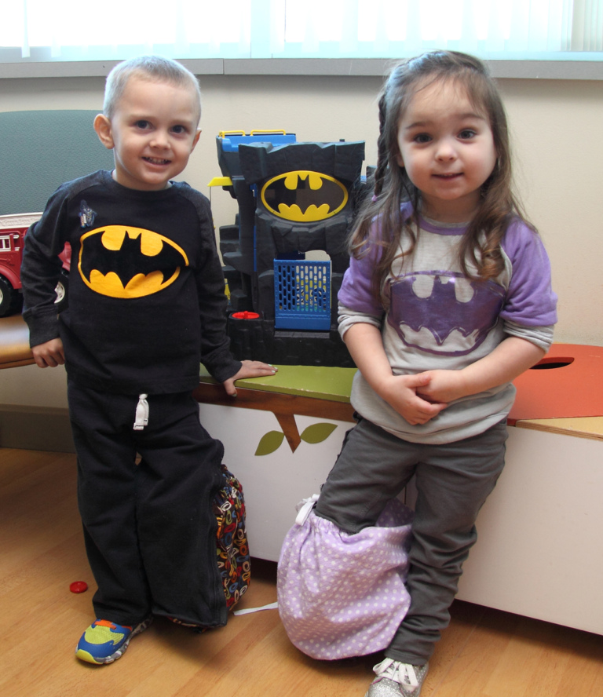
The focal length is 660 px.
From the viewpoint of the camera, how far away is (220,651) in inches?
39.8

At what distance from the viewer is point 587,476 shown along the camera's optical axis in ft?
3.02

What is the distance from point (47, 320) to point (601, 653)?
3.24 ft

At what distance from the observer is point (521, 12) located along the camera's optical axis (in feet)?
4.27

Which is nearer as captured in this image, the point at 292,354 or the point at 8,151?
the point at 292,354

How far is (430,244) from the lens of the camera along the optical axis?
2.86ft

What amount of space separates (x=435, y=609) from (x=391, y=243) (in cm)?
51

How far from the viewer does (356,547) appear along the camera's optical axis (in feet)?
2.98

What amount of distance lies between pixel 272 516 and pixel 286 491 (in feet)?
0.19

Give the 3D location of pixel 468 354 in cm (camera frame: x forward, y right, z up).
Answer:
(88, 22, -1)

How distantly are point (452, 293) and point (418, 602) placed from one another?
1.43 ft

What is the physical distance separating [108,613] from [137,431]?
11.6 inches

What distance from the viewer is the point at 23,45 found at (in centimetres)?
153

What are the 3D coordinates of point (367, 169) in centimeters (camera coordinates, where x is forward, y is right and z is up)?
(105, 11, 28)

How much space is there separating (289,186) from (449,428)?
1.50 feet

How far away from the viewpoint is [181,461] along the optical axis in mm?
979

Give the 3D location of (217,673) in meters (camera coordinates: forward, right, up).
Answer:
(0.96, -0.12, -0.47)

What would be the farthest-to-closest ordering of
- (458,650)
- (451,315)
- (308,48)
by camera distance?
(308,48) > (458,650) > (451,315)

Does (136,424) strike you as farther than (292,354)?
No

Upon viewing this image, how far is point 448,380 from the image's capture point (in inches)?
33.4

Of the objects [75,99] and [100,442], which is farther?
[75,99]

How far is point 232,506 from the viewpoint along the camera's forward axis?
1.04 meters

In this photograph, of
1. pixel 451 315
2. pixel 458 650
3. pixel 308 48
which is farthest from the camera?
pixel 308 48
